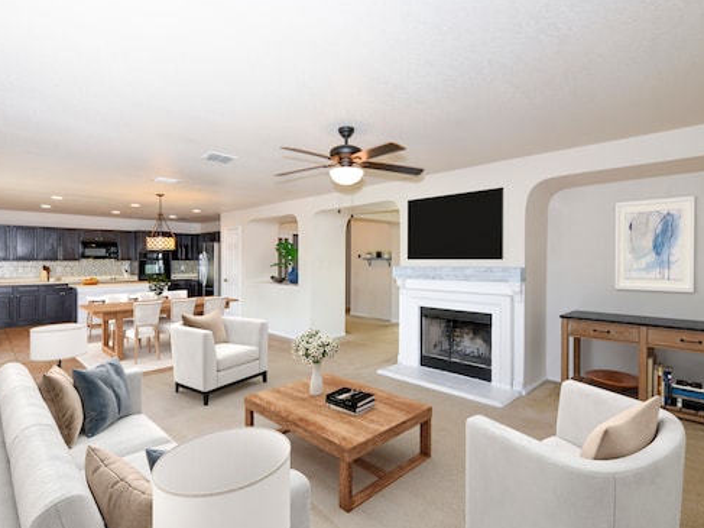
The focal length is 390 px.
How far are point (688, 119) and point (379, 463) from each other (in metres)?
3.45

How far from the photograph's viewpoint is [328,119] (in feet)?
9.85

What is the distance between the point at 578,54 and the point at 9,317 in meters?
9.78

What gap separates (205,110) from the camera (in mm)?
2808

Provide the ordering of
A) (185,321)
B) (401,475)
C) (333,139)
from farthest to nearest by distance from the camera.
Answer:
(185,321)
(333,139)
(401,475)

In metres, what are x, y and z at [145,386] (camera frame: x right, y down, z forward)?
(-2.28, 1.35, 4.18)

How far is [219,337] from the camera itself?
4.39 meters

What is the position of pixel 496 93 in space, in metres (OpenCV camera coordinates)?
(0.93, -1.10, 2.64)

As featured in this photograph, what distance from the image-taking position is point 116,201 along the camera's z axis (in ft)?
22.6

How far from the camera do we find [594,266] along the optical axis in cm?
449

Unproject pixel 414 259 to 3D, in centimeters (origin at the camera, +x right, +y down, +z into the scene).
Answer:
(79, -5, 523)

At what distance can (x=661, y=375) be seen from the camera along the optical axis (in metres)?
3.77

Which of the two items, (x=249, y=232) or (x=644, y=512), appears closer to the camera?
(x=644, y=512)

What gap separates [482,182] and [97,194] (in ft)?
18.8

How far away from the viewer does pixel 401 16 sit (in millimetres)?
1789

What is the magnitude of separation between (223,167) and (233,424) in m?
2.77

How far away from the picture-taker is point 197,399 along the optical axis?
384 cm

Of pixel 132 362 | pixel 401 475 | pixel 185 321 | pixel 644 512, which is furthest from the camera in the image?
pixel 132 362

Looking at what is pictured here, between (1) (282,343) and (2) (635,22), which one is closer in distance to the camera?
(2) (635,22)

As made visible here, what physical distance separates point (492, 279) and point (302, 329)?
348 centimetres

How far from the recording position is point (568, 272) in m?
4.66

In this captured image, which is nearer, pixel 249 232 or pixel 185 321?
pixel 185 321

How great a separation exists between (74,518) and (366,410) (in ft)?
6.35
